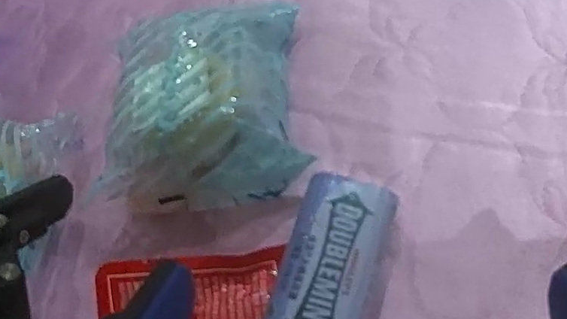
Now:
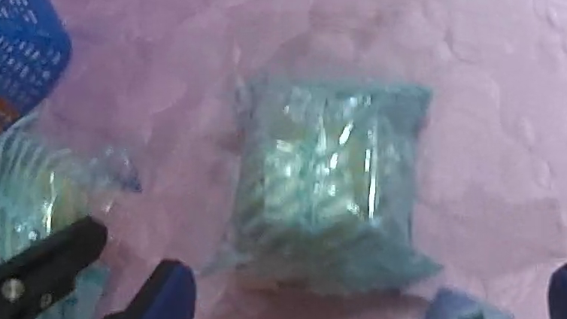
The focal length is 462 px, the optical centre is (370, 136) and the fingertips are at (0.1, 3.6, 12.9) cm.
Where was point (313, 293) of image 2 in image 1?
[198, 211]
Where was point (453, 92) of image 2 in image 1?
[323, 10]
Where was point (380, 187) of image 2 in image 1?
[238, 84]
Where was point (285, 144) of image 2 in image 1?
[151, 67]
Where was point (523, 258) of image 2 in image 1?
[407, 144]
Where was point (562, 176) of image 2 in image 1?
[441, 63]
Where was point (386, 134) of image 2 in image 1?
[243, 40]
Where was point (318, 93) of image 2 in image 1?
[180, 19]
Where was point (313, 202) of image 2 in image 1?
[173, 107]
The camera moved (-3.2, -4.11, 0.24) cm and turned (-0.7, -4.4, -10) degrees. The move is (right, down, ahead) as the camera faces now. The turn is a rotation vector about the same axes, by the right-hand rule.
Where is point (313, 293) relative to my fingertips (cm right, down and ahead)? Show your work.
Same point in image 1: (198, 211)
Lens distortion: small
With the camera's turn undone = (198, 211) rotated by (0.7, 4.4, 10) degrees = (228, 176)
Parallax in y = 176 - 293 = -117 px
Pixels from centre = 176 - 136 = 40 px
Depth = (focal length × move down - pixels from centre × move ahead) / parallax = (462 × (-4.11) - 40 × 0.24) / (-117) = (-1898.82 - 9.6) / (-117) = -1908.42 / (-117) = 16.3 cm
Right of the camera ≈ -2.1 cm
Down from the camera ≈ 5.8 cm
Offset = (right, down, depth) - fingertips = (-2.1, 5.8, 16.3) - (0.1, 3.6, 12.9) = (-2.2, 2.2, 3.4) cm
Between the fingers? no
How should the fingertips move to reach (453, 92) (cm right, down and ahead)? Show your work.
Same point in image 1: (323, 10)
Lens distortion: small
With the camera's turn undone = (323, 10) rotated by (0.7, 4.4, 10) degrees = (381, 1)
Parallax in y = 1 - 92 = -91 px
Pixels from centre = 1 - 136 = -135 px
Depth = (focal length × move down - pixels from centre × move ahead) / parallax = (462 × (-4.11) - (-135) × 0.24) / (-91) = (-1898.82 - (-32.4)) / (-91) = -1866.42 / (-91) = 20.5 cm
Right of the camera = (x - centre x) × depth / focal length = (453 - 370) × 20.5 / 462 = 3.7 cm
Down from the camera = (y - centre y) × depth / focal length = (92 - 136) × 20.5 / 462 = -2.0 cm
Offset = (right, down, depth) - fingertips = (3.7, -2.0, 20.5) - (0.1, 3.6, 12.9) = (3.6, -5.6, 7.6) cm
Between the fingers? no
